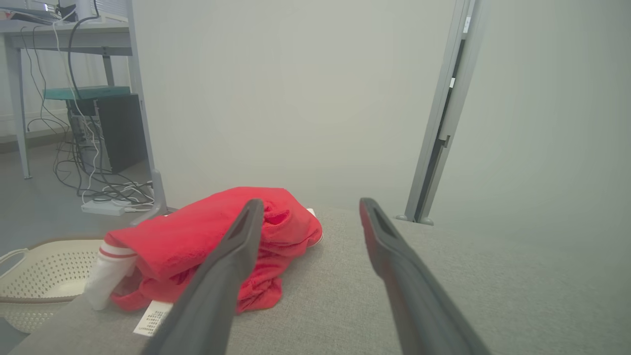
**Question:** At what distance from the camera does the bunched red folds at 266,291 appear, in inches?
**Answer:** 10.4 in

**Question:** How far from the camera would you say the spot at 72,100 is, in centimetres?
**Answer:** 124.1 cm

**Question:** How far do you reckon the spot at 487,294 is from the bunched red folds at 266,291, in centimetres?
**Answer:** 27.1 cm

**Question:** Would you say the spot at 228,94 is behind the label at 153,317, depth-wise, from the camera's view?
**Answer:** yes

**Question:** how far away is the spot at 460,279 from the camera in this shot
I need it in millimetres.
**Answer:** 316 mm

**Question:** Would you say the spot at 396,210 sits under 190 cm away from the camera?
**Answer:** yes

